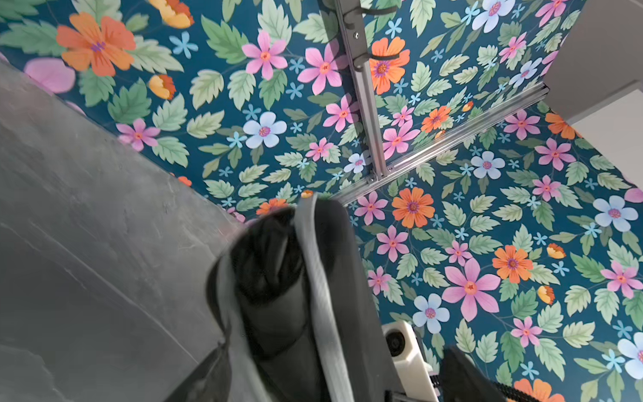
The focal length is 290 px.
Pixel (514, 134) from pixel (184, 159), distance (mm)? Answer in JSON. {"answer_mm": 892}
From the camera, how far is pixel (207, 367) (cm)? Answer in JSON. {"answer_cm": 8.2}
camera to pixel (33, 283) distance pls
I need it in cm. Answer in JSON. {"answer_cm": 26.1}
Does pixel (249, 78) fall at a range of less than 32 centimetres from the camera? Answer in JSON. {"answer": false}
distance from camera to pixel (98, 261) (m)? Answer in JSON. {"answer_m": 0.329}
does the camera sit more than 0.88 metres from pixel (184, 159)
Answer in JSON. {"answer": false}
